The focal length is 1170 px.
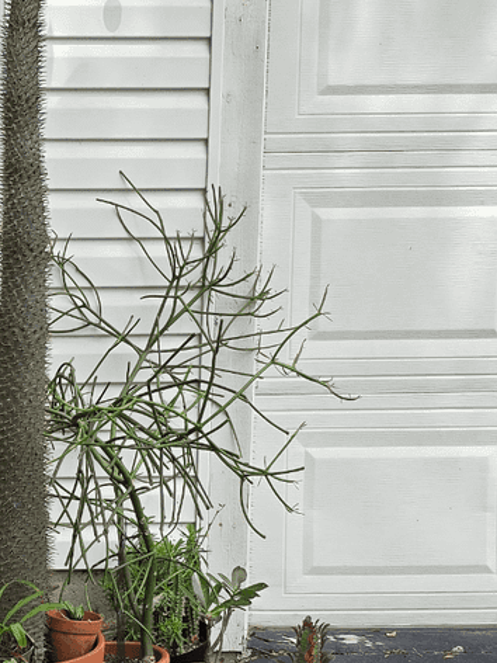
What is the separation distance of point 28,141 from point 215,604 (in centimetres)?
110

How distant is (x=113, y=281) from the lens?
273 centimetres

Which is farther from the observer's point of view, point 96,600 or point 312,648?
point 96,600

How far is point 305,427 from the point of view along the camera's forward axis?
300 centimetres

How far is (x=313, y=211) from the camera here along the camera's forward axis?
2956 millimetres

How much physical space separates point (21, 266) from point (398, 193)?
1.32 m

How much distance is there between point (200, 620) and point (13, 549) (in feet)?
1.82

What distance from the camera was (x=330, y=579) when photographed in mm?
3031

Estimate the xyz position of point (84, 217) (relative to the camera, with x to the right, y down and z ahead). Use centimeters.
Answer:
(-38, -27, 271)

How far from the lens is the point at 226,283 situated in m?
2.81

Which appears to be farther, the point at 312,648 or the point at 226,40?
the point at 226,40

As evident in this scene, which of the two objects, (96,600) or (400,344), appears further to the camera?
(400,344)

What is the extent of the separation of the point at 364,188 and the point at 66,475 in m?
1.02

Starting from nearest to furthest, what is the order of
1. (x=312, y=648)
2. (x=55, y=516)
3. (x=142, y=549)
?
(x=312, y=648), (x=142, y=549), (x=55, y=516)

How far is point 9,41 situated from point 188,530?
111cm

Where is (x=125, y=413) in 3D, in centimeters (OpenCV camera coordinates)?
(-25, 17, 238)

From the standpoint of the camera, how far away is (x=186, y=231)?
2.74m

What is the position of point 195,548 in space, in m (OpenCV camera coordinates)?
(-0.11, 0.43, 2.35)

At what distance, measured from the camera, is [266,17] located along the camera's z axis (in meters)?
2.74

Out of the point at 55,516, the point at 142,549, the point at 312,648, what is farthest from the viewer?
the point at 55,516

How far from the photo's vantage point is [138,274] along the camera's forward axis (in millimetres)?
2734

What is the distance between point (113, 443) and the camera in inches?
88.9

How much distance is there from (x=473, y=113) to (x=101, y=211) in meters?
0.98
